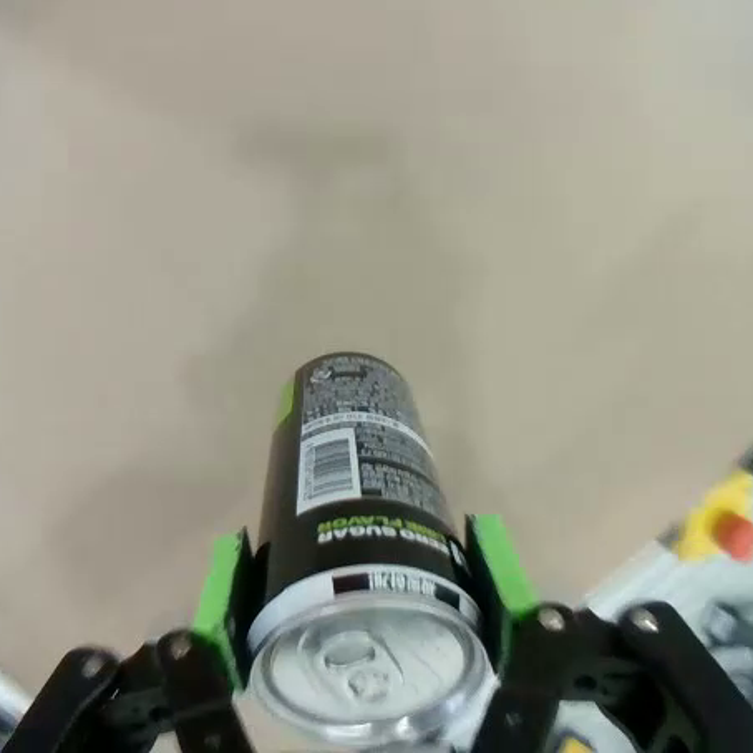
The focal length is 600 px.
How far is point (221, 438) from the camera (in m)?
0.320
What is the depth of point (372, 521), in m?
0.126
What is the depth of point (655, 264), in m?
0.325
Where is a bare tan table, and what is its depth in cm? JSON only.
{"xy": [52, 289], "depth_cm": 29.3}
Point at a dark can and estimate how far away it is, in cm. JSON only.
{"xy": [352, 455], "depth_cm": 14.8}
